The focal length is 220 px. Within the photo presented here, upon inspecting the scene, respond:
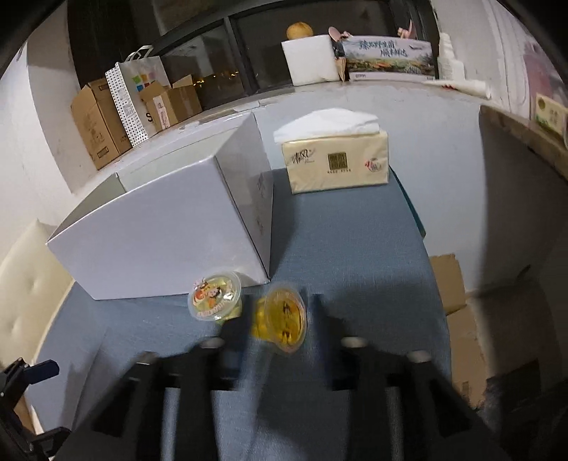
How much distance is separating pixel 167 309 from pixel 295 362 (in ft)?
0.46

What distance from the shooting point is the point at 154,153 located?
0.29 m

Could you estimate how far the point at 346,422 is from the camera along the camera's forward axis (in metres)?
0.10

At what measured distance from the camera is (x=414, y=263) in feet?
0.55

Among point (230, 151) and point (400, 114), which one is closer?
point (230, 151)

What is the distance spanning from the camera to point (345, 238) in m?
0.21

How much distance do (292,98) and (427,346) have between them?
1.351 feet

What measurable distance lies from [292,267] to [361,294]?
0.07m

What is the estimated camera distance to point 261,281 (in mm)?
189

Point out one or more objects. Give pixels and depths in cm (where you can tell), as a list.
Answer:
- cream cushion [28,277]
- tissue pack [336,163]: 25.1 cm

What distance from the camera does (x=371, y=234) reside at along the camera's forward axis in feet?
0.68

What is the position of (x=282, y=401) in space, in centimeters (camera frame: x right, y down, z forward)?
(0.2, 10.2, 11.5)

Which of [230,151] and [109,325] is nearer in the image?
[230,151]

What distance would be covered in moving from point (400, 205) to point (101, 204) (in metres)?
0.45

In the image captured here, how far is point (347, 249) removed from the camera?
0.20m

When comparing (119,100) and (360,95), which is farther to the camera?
(119,100)

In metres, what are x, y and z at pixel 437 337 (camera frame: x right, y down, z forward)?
(0.112, 0.066, 0.116)

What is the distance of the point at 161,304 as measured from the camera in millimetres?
202
